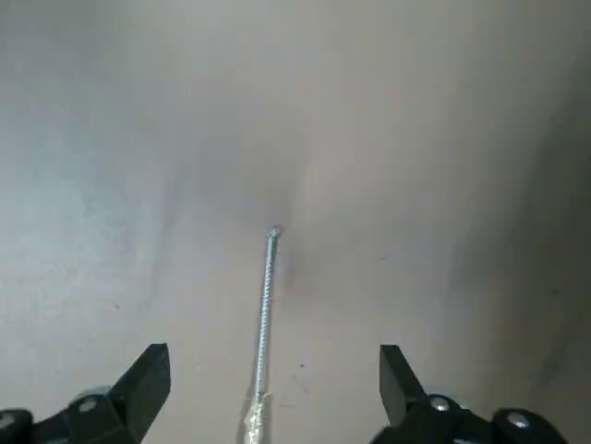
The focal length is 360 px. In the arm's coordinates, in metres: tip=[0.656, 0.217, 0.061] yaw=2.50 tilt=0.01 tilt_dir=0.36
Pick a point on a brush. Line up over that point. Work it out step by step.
Brush: at (265, 306)
Spot straight below the gripper: (283, 306)
Error right in the image ≈ -0.010 m
Error up in the image ≈ 0.000 m
Image right, in the arm's axes = (cos(yaw), sin(yaw)) = (cos(2.50), sin(2.50)) = (-0.801, 0.598)
Image up, in the arm's axes = (-sin(yaw), cos(yaw)) = (-0.598, -0.801)
Move = error right × image right + error up × image up = -0.010 × (-0.801, 0.598) + 0.000 × (-0.598, -0.801) = (0.008, -0.006) m
Target = tip + move = (0.656, 0.217) + (0.008, -0.006) = (0.664, 0.211) m
Distance to move = √(0.008² + (-0.006)²) = 0.010 m
Lined up before moving (within 0.02 m)? 0.010 < 0.02, so yes
